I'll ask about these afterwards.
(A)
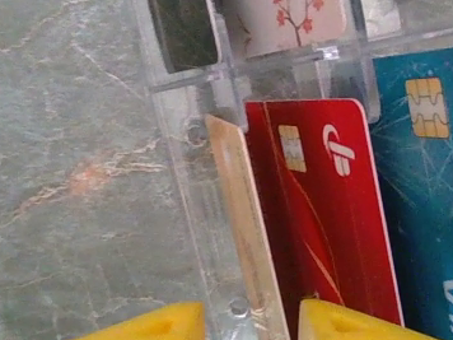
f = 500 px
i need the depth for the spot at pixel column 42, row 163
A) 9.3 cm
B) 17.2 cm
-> B
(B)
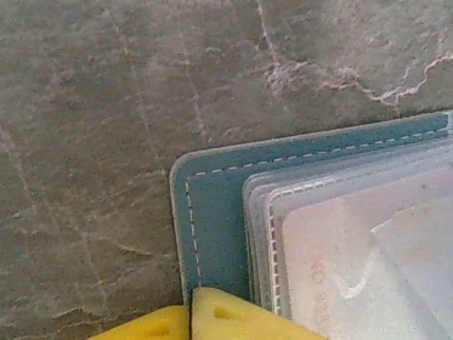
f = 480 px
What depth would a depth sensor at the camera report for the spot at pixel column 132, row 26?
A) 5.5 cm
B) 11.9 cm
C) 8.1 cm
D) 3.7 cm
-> C
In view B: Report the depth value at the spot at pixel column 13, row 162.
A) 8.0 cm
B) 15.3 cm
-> A
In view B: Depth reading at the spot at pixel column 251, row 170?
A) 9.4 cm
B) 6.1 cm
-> A
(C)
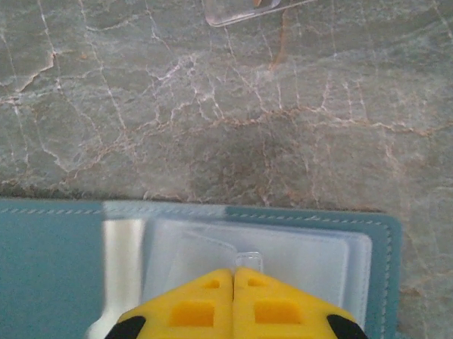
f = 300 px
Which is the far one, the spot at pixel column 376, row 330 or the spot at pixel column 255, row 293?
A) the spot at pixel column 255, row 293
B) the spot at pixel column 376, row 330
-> B
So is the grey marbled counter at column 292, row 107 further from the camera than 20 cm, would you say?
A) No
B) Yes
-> A
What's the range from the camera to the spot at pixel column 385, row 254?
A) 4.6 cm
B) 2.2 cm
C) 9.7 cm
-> C
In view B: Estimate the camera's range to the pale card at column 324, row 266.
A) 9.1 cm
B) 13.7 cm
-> A
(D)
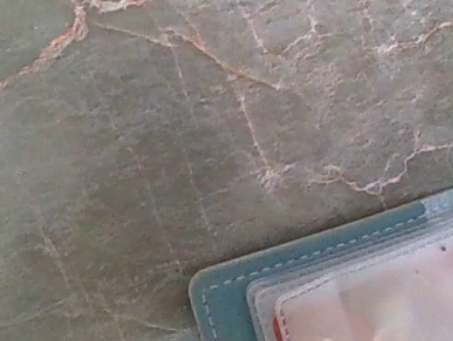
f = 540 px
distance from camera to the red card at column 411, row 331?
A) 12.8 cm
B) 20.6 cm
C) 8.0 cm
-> A
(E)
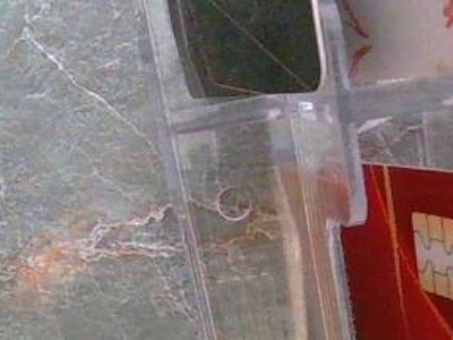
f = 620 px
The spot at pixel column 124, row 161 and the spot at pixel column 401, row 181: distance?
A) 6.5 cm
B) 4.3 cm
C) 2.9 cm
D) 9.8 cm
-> A
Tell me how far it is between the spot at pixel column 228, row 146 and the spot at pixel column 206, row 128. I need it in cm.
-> 0.5 cm
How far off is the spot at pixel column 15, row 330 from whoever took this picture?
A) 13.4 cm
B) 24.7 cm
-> A
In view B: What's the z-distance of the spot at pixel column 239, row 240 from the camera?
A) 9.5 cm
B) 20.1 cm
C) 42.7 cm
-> A
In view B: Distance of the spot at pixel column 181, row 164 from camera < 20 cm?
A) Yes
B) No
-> A
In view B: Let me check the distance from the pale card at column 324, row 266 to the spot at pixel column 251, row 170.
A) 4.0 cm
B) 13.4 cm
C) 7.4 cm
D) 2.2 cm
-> D
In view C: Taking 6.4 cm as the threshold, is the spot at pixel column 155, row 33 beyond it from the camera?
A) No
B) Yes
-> B
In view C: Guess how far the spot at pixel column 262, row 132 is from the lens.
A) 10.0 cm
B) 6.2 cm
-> A
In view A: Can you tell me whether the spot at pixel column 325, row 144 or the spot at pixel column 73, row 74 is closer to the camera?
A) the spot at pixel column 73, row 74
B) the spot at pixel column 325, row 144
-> B
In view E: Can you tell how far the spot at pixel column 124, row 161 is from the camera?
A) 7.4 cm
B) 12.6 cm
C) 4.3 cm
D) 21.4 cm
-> B
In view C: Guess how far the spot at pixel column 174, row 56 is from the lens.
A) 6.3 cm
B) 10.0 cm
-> B
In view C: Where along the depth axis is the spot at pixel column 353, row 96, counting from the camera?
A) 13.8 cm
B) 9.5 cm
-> B
